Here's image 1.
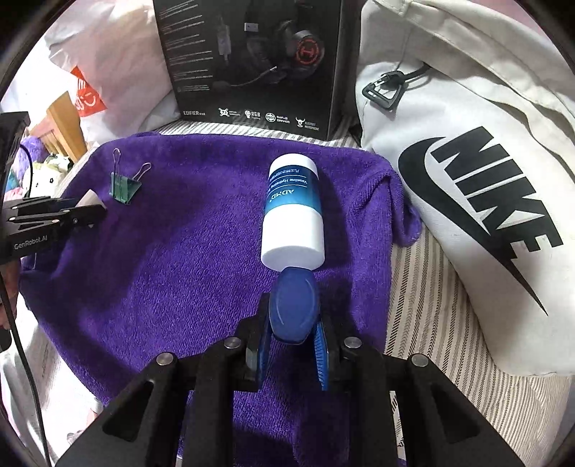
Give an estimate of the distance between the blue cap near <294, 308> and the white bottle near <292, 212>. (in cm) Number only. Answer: 5
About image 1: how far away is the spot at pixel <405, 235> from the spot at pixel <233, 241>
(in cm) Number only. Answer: 12
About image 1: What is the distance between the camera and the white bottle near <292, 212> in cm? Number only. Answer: 12
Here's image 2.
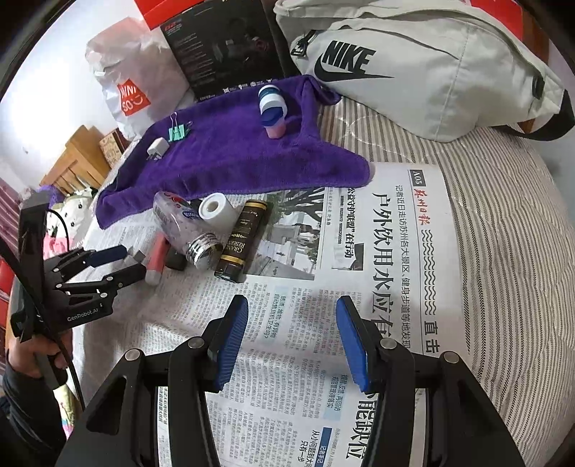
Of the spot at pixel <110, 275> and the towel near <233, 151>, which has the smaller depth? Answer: spot at pixel <110, 275>
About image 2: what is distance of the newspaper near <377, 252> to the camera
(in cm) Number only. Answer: 16
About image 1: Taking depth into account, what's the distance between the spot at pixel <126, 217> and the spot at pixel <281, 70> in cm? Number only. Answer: 20
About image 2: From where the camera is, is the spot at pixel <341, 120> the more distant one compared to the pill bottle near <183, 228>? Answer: Yes
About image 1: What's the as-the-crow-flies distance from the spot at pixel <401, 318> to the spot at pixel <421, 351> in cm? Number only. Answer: 3
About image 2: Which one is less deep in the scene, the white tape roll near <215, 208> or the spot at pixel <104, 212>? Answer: white tape roll near <215, 208>
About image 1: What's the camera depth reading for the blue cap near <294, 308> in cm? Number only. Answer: 9
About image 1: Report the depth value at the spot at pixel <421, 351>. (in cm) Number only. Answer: 11
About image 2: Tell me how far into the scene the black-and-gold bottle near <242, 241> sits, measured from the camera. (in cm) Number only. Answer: 18
